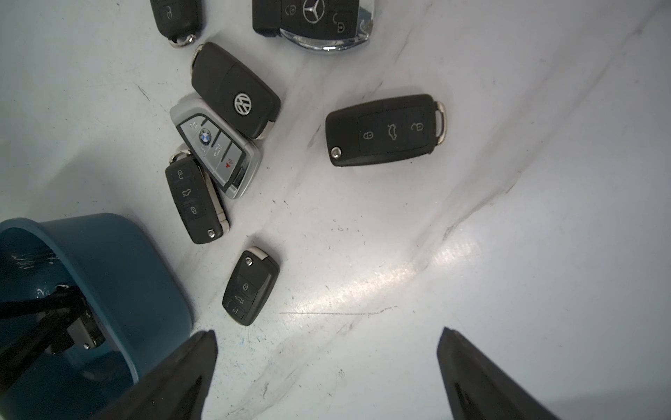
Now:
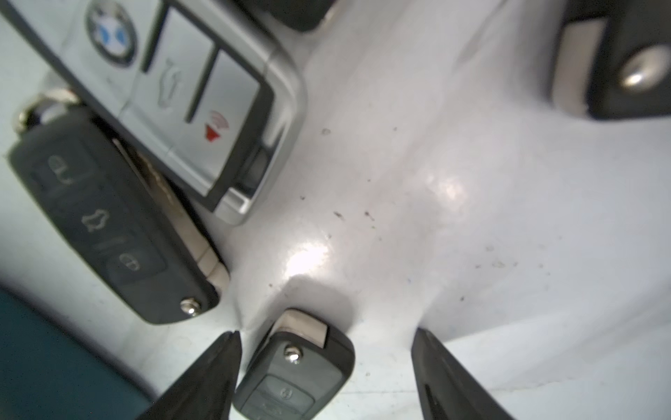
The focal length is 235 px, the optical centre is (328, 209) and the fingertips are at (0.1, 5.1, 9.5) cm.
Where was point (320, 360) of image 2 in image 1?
[260, 265]
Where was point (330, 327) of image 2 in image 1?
[269, 257]
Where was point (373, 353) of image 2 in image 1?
[294, 282]
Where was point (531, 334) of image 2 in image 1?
[366, 272]
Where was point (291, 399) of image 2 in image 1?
[248, 291]
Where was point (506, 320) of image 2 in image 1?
[352, 262]
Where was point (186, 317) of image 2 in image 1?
[209, 239]
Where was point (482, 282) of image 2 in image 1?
[336, 239]
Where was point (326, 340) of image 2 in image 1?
[265, 258]
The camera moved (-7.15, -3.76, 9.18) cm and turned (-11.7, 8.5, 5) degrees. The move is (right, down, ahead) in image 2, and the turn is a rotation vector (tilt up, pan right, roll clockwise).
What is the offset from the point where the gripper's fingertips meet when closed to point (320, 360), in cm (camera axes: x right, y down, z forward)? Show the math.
Same point in image 1: (260, 265)
Lens distortion: small
With the camera's turn undone = (260, 265) rotated by (11.7, -8.5, -5) degrees = (226, 225)
Shift in y = 225 − 360 = -135 px
Pixels from centre = 225 − 209 = 16 px
Depth = (focal length × move down − pixels from centre × move ahead) / shift = (235 × (-3.76) − 16 × 9.18) / (-135) = (-883.6 − 146.88) / (-135) = -1030.48 / (-135) = 7.6 cm
Right of the camera ≈ -0.3 cm
Down from the camera ≈ 4.6 cm
From the fingertips = (right, down, depth) − fingertips = (-0.3, 4.6, 7.6) − (0.1, 5.1, 9.5) = (-0.4, -0.5, -1.9) cm
Would closing now pinch that exact spot? maybe
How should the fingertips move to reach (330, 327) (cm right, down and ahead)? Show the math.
Same point in image 1: (269, 257)
Lens distortion: small
With the camera's turn undone = (269, 257) rotated by (11.7, -8.5, -5) degrees = (235, 216)
Shift in y = 216 − 327 = -111 px
Pixels from centre = 216 − 209 = 7 px
Depth = (focal length × move down − pixels from centre × move ahead) / shift = (235 × (-3.76) − 7 × 9.18) / (-111) = (-883.6 − 64.26) / (-111) = -947.86 / (-111) = 8.5 cm
Right of the camera ≈ 0.1 cm
Down from the camera ≈ 4.0 cm
From the fingertips = (right, down, depth) − fingertips = (0.1, 4.0, 8.5) − (0.1, 5.1, 9.5) = (0.0, -1.1, -1.0) cm
Would closing now pinch that exact spot? maybe
